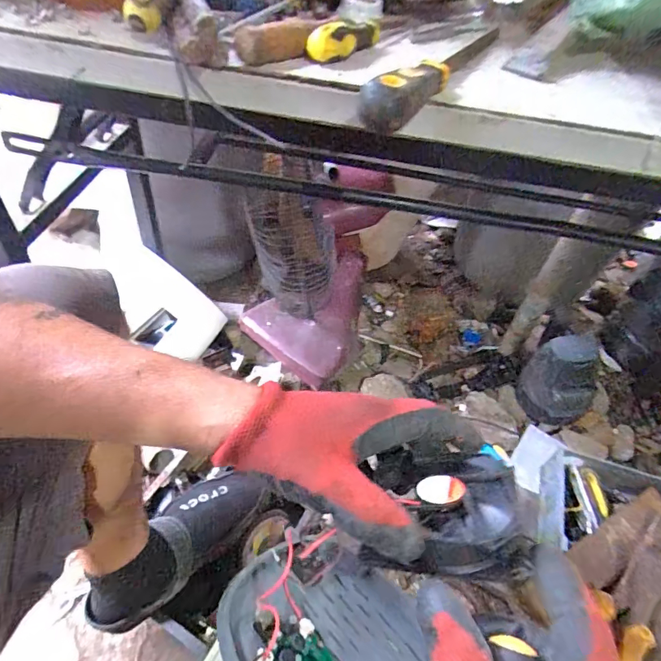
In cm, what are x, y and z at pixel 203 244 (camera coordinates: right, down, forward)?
(-30.9, -21.0, 108.9)

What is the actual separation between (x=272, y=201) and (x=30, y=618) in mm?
811

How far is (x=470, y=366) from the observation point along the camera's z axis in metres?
1.10

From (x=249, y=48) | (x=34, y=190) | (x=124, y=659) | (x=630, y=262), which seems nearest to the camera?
(x=249, y=48)

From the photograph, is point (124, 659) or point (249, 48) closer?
point (249, 48)

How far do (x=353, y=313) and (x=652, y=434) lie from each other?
0.74m

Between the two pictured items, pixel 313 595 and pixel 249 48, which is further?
pixel 313 595

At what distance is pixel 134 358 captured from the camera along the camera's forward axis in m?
0.27

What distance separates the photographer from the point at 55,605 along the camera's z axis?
2.238 feet

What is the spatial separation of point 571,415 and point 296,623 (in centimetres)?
88.7

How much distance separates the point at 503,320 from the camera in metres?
1.15

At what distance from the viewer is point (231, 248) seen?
1.11m

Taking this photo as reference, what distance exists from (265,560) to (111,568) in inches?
11.17

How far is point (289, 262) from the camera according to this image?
3.668ft

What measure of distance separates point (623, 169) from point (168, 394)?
0.36 m

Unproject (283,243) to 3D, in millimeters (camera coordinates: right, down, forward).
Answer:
(-111, -204, 1049)

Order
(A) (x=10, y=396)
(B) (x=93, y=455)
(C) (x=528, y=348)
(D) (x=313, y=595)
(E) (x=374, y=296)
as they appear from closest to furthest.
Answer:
(A) (x=10, y=396), (D) (x=313, y=595), (B) (x=93, y=455), (C) (x=528, y=348), (E) (x=374, y=296)

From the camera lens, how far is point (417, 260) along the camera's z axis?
4.696 feet

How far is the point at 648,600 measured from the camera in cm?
37.8

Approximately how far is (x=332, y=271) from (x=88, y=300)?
619 millimetres

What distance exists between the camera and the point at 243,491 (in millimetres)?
694

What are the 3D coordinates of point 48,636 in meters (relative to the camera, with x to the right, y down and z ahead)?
(-0.417, 0.453, 0.663)

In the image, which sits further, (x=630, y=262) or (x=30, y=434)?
(x=630, y=262)
